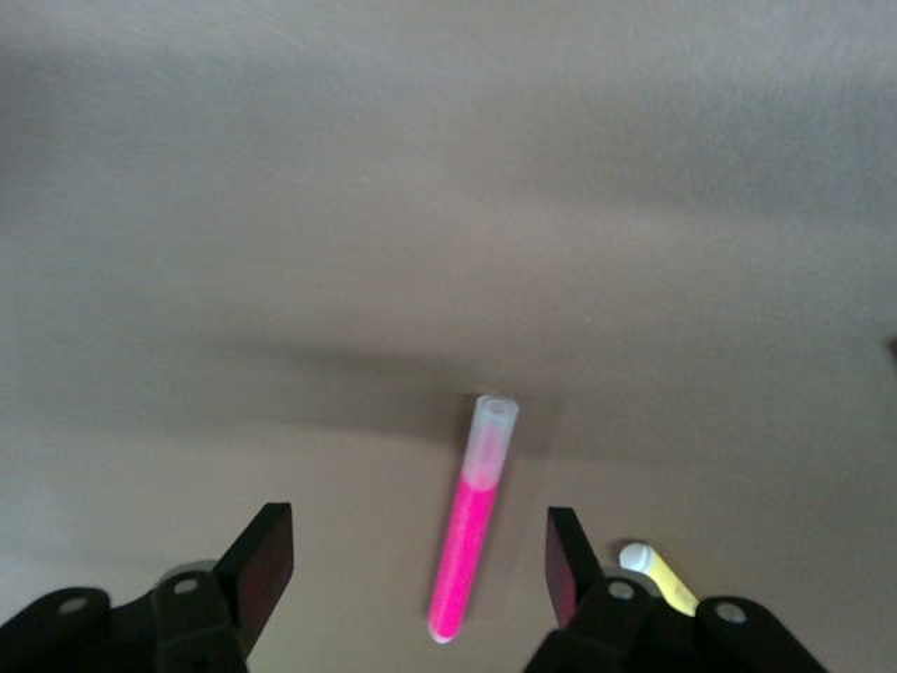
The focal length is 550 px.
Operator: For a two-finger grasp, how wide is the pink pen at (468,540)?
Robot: A grasp on the pink pen at (468,540) requires a jaw opening of about 0.6 inches.
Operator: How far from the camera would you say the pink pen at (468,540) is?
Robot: The camera is separated from the pink pen at (468,540) by 8.9 inches.
